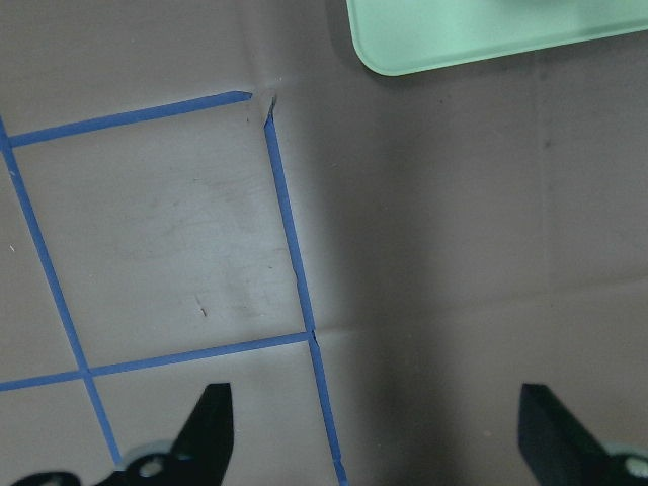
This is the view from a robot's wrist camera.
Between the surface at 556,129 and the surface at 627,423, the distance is 33 cm.
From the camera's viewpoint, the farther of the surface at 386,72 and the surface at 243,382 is the surface at 243,382.
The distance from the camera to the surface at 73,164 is 43 cm.
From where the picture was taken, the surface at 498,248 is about 45 cm away.
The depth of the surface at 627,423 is 50 cm.
